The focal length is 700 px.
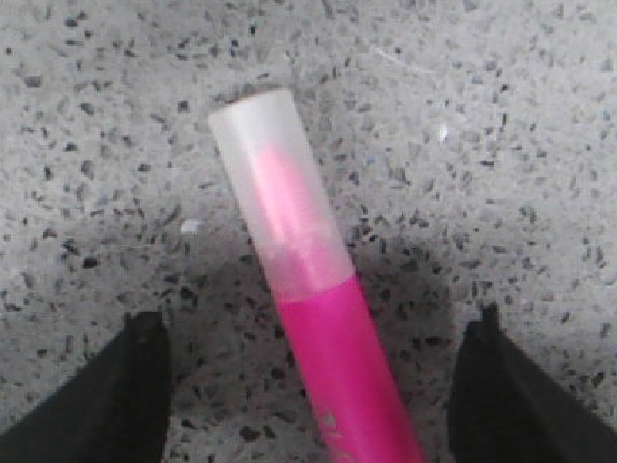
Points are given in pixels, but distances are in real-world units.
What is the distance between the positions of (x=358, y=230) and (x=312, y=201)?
17 mm

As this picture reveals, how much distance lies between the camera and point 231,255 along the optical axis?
129 millimetres

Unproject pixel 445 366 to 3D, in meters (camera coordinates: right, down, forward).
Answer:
(0.026, 0.025, 0.136)

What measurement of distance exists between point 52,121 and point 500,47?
84 mm

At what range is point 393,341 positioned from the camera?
134mm

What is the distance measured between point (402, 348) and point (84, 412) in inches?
2.62

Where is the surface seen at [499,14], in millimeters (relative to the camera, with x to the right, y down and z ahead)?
(37, -41, 132)

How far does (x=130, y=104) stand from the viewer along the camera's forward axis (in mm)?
124

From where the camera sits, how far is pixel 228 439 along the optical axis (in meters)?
0.131

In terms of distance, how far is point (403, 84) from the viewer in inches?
5.14

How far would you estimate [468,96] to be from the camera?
13.2 centimetres

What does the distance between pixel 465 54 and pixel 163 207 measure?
6.3 cm

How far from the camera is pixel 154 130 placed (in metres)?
0.125

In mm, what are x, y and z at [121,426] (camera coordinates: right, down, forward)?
(-23, 24, 90)

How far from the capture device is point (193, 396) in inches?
5.11

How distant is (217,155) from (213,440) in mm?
51

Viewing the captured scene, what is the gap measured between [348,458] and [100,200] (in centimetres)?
6.1

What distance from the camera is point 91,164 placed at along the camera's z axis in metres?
0.124
